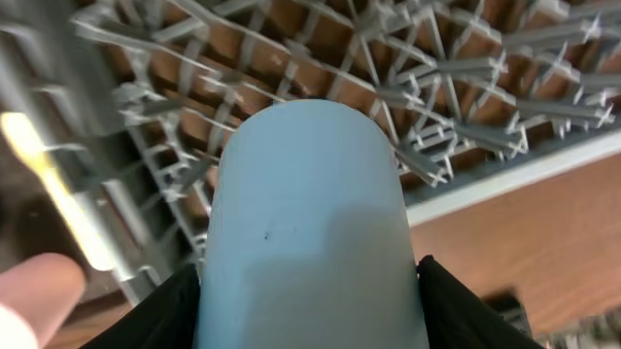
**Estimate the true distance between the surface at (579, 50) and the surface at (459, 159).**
It's about 12.2 centimeters.

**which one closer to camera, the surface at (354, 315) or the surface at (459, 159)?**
The surface at (354, 315) is closer to the camera.

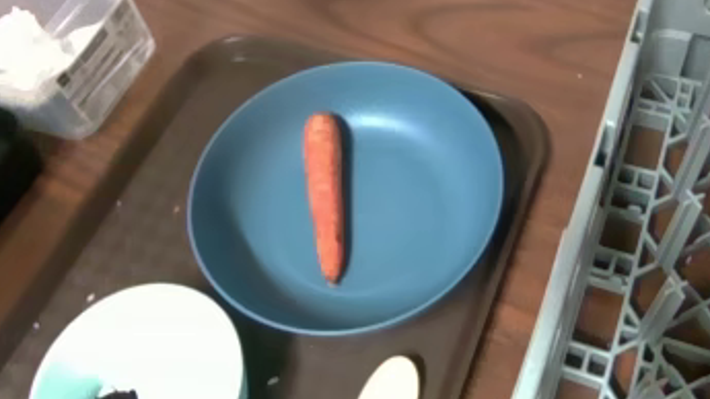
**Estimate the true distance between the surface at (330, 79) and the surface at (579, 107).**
It's about 18.7 centimeters.

